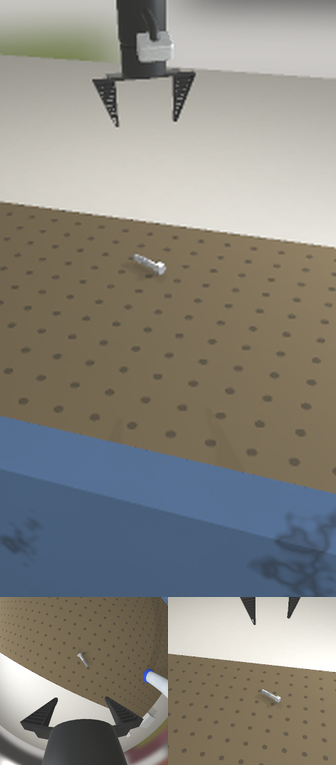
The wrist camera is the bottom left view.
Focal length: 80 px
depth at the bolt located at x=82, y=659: 35 centimeters
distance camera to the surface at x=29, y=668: 37 centimeters
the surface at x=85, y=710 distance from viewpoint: 145 centimeters
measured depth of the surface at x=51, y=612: 27 centimeters
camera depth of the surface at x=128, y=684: 42 centimeters
